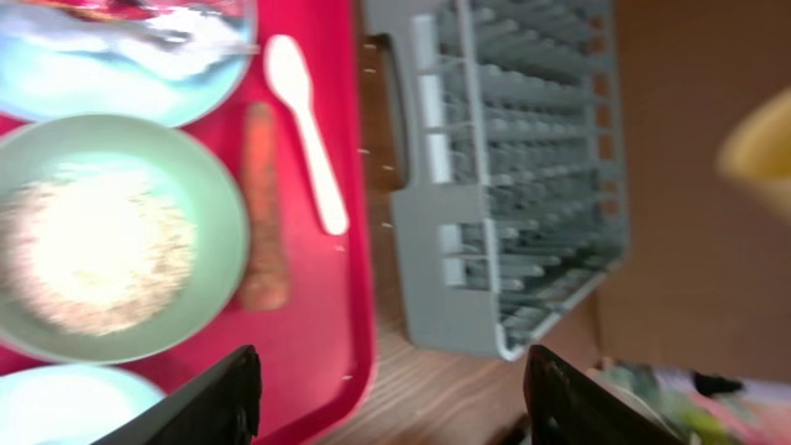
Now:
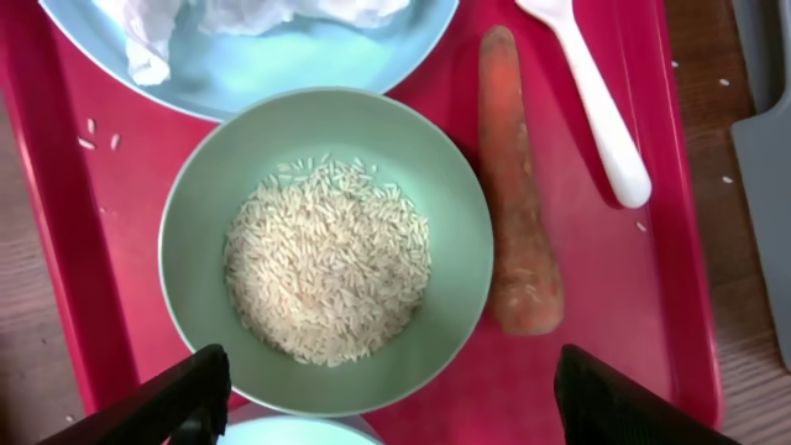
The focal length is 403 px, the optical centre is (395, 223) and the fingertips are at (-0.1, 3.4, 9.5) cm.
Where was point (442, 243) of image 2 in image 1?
[207, 243]
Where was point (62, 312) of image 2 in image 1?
out of view
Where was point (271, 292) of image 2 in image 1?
[45, 270]
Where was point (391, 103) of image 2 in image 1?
[178, 137]
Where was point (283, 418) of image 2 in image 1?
[61, 366]
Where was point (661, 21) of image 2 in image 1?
[356, 124]
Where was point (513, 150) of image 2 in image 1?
[264, 185]
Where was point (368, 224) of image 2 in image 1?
[147, 223]
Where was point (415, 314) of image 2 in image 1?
[179, 296]
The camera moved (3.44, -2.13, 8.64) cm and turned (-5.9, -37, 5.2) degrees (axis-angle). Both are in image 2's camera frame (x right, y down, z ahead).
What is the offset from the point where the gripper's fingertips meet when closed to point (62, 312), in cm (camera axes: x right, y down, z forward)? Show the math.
Same point in image 1: out of view, so can't triangulate
Estimated depth ≈ 15.8 cm
Right of the camera ≈ -13.3 cm
Down from the camera ≈ 3.5 cm
From the fingertips = (right, down, depth) − fingertips = (-13.3, 3.5, 15.8) − (-0.1, 3.4, 9.5) = (-13.2, 0.1, 6.3) cm
If I closed now, would that point be between the fingertips? no
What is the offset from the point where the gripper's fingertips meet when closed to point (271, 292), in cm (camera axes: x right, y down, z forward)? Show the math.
Same point in image 1: (45, 270)
Lens distortion: small
Without the rotation = (45, 270) rotated by (5.9, 37, -5.2) degrees = (370, 234)
Parallax in x = 370 − 271 = 99 px
Pixels from centre = 370 − 395 = -25 px
Depth = (focal length × move right − pixels from centre × move ahead) / parallax = (403 × 3.44 − (-25) × 8.64) / 99 = (1386.32 − (-216)) / 99 = 1602.32 / 99 = 16.2 cm
Right of the camera = (x − centre x) × depth / focal length = (271 − 395) × 16.2 / 403 = -5.0 cm
Down from the camera = (y − centre y) × depth / focal length = (292 − 223) × 16.2 / 403 = 2.8 cm
From the fingertips = (right, down, depth) − fingertips = (-5.0, 2.8, 16.2) − (-0.1, 3.4, 9.5) = (-4.9, -0.6, 6.7) cm
If I closed now, would that point be between the fingertips? no
